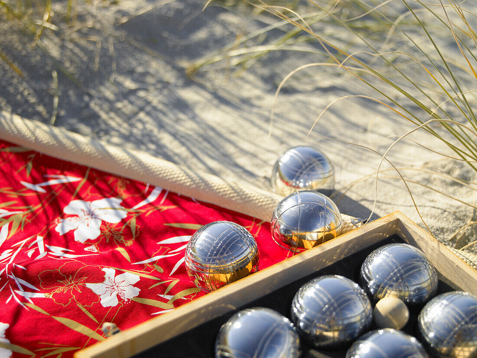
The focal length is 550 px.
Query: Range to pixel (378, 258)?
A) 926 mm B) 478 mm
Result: B
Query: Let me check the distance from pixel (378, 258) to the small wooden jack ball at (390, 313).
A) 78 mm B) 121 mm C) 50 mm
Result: C
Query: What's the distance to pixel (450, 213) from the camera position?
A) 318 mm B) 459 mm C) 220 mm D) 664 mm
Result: D
